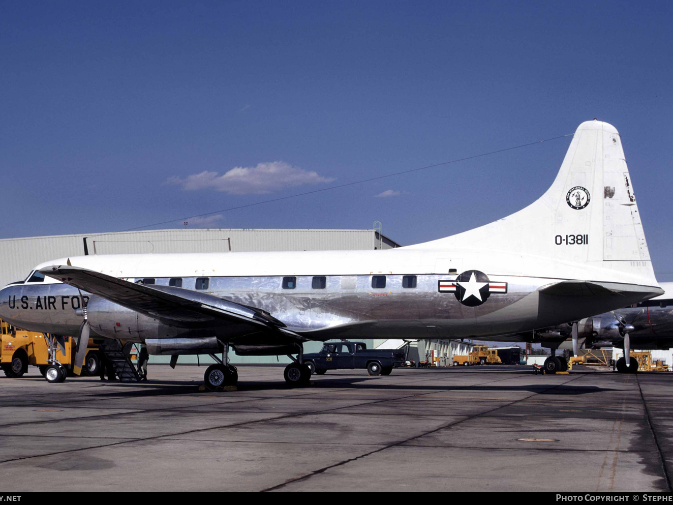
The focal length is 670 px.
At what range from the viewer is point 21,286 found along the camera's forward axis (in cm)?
2435

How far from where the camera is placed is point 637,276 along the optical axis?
19.0 metres

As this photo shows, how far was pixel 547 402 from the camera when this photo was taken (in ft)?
57.3

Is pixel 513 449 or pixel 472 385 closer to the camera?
pixel 513 449

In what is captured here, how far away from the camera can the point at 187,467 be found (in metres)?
7.73

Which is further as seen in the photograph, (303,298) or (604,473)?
(303,298)

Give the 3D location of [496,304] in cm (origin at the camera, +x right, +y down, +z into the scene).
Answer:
(463, 152, 1953)

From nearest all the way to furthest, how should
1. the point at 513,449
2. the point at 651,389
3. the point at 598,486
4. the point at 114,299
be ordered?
the point at 598,486, the point at 513,449, the point at 114,299, the point at 651,389

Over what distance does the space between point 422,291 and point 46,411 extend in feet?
34.8

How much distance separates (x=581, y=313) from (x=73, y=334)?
55.6 feet

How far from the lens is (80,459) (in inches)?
323

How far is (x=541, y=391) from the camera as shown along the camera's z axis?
864 inches

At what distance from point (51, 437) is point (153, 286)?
1103 centimetres

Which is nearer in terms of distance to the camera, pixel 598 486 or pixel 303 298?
pixel 598 486

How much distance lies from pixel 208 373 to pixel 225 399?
135 inches

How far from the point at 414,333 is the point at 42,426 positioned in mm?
11708

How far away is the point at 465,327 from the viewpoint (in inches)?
788

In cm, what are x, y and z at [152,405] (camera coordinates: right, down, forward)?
(-434, 359, 1582)

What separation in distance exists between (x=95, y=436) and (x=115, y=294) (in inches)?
348

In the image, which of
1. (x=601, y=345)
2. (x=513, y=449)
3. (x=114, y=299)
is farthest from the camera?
(x=601, y=345)

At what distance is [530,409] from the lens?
15355 millimetres

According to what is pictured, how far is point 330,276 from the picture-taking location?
68.8ft

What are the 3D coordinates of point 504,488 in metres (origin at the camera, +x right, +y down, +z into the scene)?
(1.66, 2.34, 6.66)
